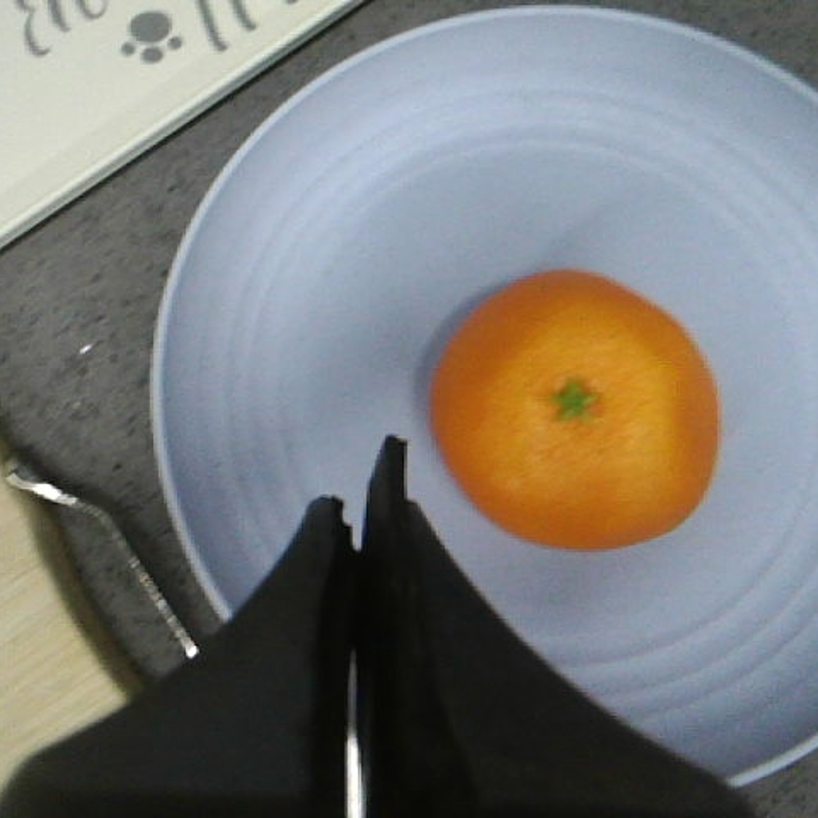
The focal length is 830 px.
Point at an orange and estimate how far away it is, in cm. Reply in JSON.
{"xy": [573, 401], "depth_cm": 19.6}
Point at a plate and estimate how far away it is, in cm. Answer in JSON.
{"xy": [491, 149], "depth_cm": 26.4}
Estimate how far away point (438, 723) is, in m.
0.069
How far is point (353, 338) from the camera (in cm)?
26.3
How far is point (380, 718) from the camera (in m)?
0.091
